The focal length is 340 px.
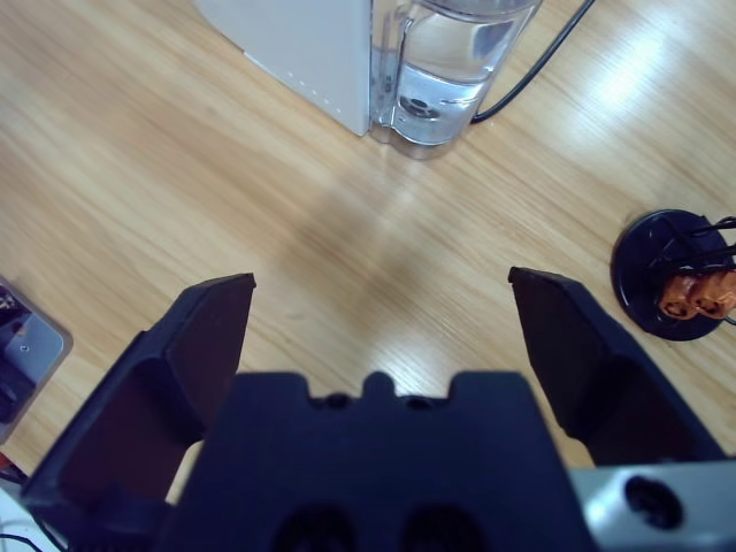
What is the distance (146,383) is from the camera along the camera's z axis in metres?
0.070

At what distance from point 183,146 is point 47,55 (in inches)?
6.12

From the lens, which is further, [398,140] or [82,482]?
[398,140]

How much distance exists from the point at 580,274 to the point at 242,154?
0.983 feet

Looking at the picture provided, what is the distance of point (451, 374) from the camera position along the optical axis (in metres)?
0.278

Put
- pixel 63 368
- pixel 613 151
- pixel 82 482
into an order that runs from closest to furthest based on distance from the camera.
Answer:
pixel 82 482, pixel 63 368, pixel 613 151

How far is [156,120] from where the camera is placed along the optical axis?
28.2cm

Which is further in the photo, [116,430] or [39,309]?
[39,309]

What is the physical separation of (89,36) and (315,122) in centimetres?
21.6

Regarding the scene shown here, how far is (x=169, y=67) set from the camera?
0.285m

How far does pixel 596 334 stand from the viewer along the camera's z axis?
78 mm

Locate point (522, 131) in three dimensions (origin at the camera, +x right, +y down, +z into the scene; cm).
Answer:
(12.5, -13.8, 29.4)

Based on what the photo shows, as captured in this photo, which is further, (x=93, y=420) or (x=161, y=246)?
(x=161, y=246)

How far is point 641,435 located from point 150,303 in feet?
1.019

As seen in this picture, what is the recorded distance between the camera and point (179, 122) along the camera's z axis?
28.2cm

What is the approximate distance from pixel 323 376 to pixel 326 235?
11.5cm

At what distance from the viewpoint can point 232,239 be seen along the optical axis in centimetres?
27.8

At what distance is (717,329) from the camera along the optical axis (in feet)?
0.942

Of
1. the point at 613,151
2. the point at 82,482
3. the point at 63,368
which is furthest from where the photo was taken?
the point at 613,151

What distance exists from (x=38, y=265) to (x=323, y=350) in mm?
241

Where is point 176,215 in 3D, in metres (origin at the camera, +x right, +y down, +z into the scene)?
(-0.163, -0.062, 0.277)

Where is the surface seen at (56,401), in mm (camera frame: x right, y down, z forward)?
(-252, 86, 262)

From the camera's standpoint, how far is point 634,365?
70 mm
